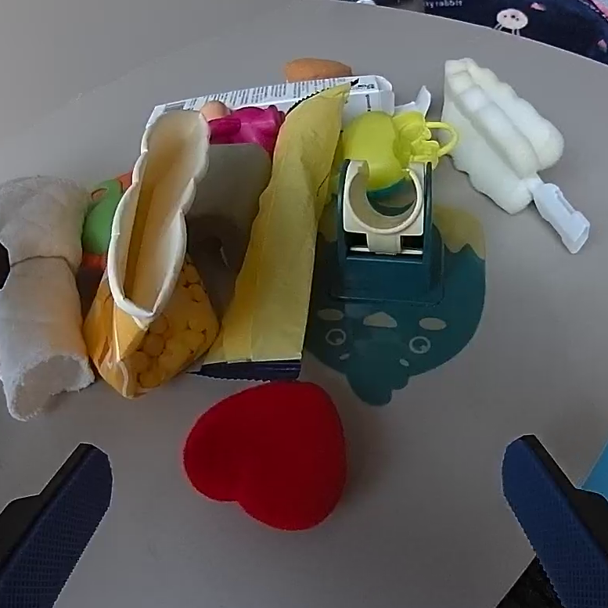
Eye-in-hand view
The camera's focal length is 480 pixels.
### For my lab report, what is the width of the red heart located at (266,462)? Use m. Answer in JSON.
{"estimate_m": 0.046}

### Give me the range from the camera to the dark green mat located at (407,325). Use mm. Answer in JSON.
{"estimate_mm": 175}

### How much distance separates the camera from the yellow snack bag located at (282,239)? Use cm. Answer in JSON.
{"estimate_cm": 17.5}

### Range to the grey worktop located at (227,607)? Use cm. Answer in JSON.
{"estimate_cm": 12.1}

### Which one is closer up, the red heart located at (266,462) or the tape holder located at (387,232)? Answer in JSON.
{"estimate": "red heart"}

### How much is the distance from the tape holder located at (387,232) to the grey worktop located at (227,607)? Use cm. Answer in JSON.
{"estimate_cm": 13.0}

